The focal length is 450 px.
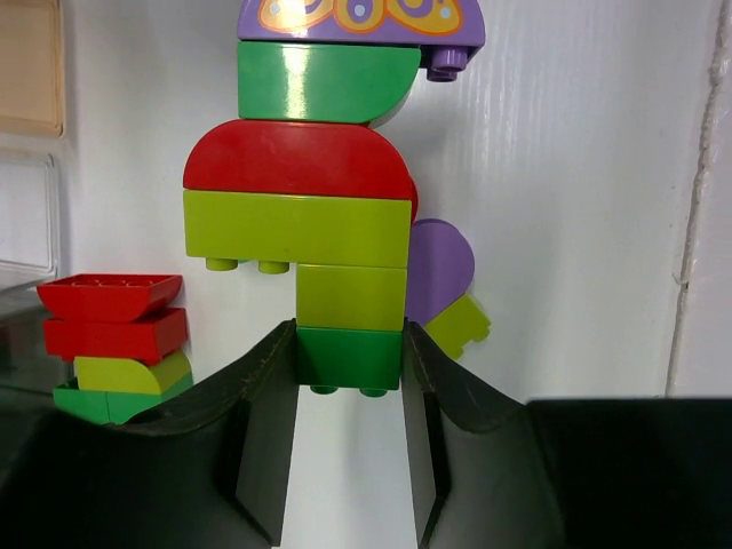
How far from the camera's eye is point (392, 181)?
121 mm

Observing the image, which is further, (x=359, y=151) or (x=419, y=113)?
(x=419, y=113)

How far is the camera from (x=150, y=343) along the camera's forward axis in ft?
0.742

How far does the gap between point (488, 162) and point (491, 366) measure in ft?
0.347

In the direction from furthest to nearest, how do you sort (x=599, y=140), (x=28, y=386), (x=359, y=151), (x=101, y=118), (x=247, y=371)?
1. (x=28, y=386)
2. (x=101, y=118)
3. (x=599, y=140)
4. (x=359, y=151)
5. (x=247, y=371)

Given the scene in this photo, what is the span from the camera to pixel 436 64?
0.392 ft

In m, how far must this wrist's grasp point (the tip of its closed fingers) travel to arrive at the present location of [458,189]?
0.109

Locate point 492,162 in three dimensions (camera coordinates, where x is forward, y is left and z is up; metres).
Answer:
(0.219, -0.060, 0.055)

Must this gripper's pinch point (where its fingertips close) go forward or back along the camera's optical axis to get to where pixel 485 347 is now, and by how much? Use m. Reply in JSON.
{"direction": "forward", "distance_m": 0.088}

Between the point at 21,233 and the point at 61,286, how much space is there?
0.062 metres

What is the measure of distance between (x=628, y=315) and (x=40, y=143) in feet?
1.073

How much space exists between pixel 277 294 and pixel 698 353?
21.7 centimetres

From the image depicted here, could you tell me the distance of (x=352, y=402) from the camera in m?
0.252

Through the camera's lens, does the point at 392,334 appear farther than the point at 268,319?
No

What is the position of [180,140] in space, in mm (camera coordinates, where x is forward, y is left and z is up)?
(236, 101, 71)

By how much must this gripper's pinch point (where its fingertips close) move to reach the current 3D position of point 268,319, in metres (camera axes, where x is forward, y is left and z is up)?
(0.100, 0.050, -0.006)

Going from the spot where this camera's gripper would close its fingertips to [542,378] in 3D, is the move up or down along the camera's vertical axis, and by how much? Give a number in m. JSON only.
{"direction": "down", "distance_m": 0.036}

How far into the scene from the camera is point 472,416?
0.071m

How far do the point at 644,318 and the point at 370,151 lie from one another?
183 millimetres

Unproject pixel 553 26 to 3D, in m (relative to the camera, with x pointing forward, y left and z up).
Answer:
(0.205, -0.084, 0.115)

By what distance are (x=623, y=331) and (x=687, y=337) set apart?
1.15 inches

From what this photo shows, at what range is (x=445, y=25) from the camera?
11.2 cm

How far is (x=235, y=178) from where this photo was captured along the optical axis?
0.122 meters

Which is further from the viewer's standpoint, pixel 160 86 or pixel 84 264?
pixel 84 264

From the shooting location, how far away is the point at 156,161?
239 mm

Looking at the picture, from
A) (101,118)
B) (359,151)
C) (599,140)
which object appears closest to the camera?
(359,151)

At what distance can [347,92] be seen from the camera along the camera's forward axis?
116mm
